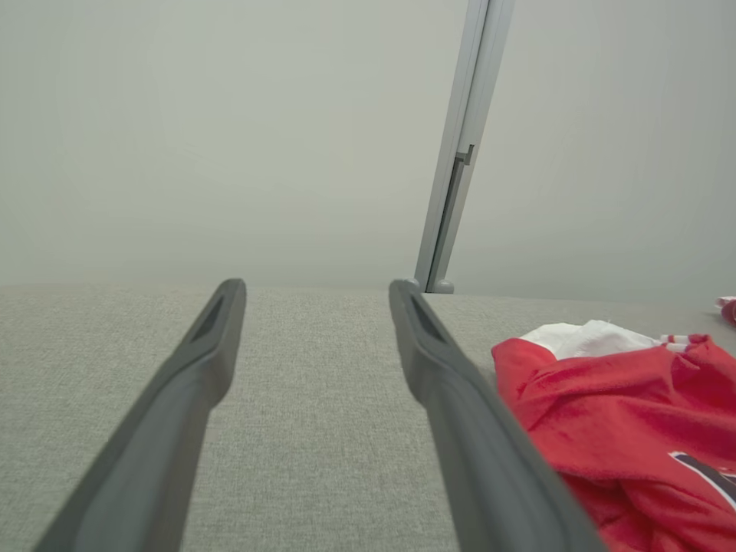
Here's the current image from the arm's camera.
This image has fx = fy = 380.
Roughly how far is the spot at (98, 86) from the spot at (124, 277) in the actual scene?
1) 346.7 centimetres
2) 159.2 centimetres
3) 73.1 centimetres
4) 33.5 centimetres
4

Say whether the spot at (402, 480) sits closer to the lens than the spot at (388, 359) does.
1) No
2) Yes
2

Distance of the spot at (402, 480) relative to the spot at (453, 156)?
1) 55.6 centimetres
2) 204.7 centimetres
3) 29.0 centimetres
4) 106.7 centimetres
1

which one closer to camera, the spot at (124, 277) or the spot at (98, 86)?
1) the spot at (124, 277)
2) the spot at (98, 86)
2

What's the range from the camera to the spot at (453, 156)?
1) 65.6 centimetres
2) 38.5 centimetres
1

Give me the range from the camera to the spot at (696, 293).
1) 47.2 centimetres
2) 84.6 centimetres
2

